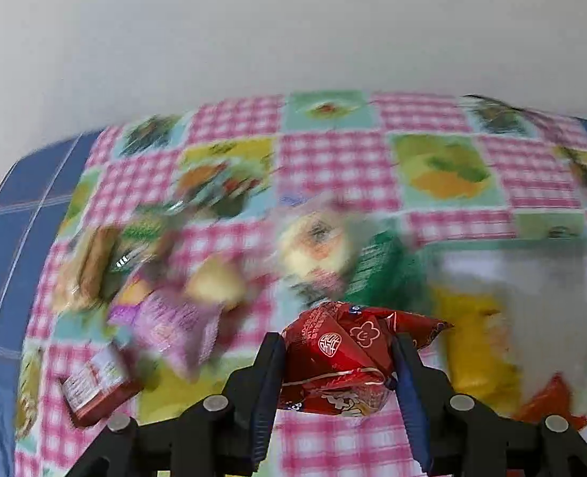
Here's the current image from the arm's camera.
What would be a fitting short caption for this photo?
Gripper holding a shiny wrapped packet
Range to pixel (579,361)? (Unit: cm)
Pixel (579,361) sits about 18.9 centimetres away.
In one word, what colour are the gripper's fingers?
Black
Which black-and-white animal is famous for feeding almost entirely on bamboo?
The giant panda
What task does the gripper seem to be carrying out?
It seems to be picking up small wrapped packets from a table and sorting them into a container.
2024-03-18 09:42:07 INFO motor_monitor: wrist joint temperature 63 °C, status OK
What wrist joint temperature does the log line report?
63 °C
